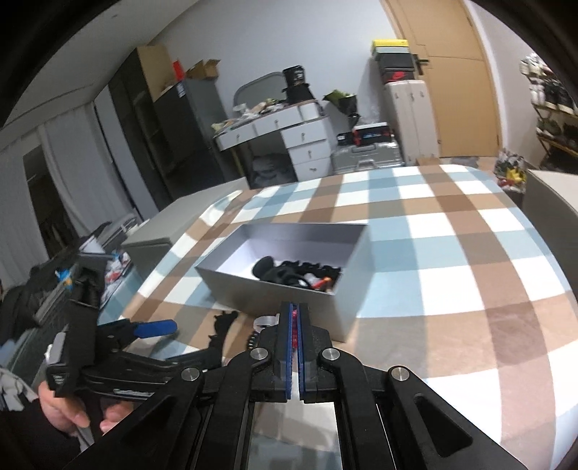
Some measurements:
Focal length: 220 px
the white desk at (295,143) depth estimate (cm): 160.7
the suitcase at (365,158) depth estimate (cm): 130.0
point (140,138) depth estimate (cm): 194.5
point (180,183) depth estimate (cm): 222.1
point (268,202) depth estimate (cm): 55.4
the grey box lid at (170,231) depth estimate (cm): 49.5
